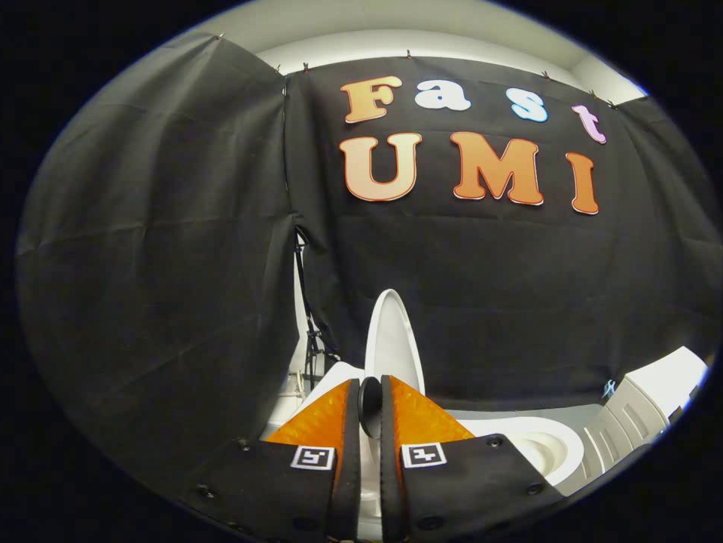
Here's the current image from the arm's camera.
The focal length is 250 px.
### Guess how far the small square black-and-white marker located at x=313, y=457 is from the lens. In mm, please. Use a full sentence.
The estimated depth of the small square black-and-white marker located at x=313, y=457 from the camera is 58 mm.

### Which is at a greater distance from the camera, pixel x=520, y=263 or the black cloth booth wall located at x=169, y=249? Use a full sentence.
Of pixel x=520, y=263 and the black cloth booth wall located at x=169, y=249, the more remote from the camera is pixel x=520, y=263.

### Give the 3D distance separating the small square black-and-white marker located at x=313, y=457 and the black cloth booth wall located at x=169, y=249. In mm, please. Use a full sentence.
Measured in 3D, the distance from the small square black-and-white marker located at x=313, y=457 to the black cloth booth wall located at x=169, y=249 is 726 mm.

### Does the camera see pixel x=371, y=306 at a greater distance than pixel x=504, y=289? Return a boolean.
True

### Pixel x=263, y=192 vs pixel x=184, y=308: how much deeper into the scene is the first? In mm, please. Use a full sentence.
Relative to pixel x=184, y=308, pixel x=263, y=192 is further back by 316 mm.

